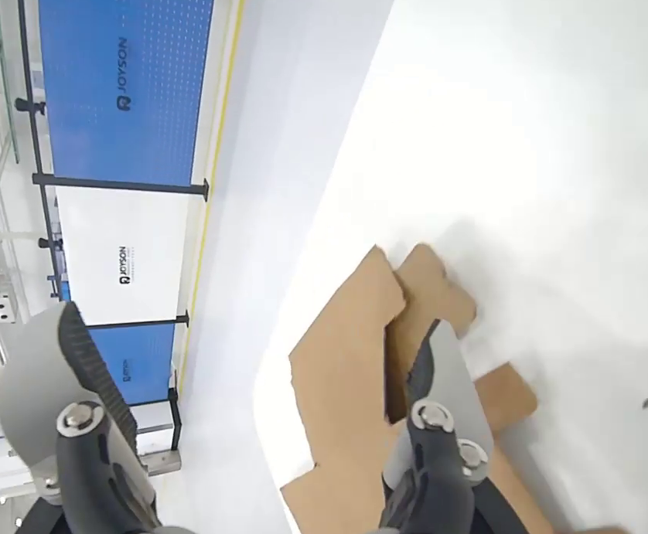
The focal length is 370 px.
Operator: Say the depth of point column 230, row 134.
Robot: It's roughly 235.5 cm from the lens.
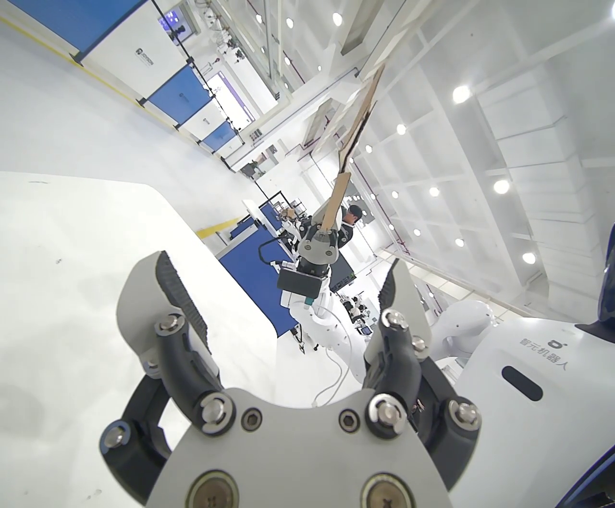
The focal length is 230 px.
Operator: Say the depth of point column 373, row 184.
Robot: It's roughly 629.8 cm from the lens.
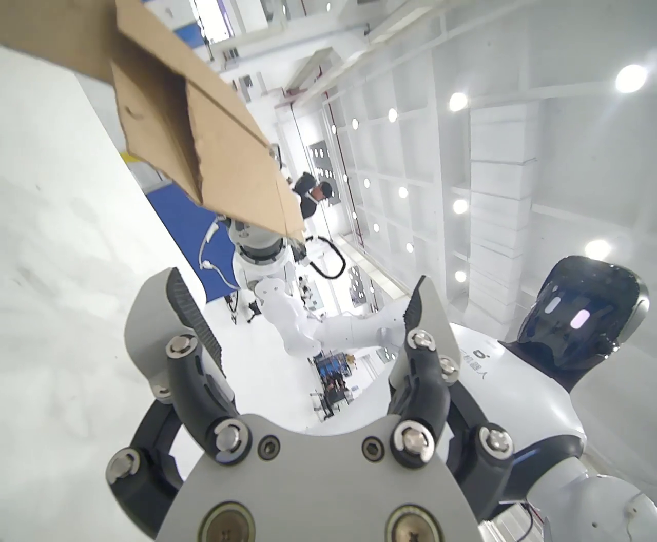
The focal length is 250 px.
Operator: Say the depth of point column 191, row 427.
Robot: It's roughly 6.6 cm from the lens.
